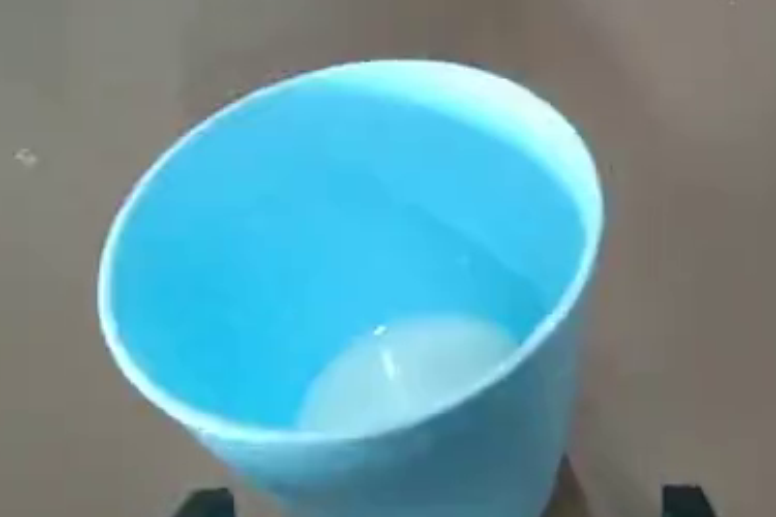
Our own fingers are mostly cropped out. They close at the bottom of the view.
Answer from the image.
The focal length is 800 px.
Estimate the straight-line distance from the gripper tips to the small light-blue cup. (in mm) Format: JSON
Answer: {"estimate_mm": 63}
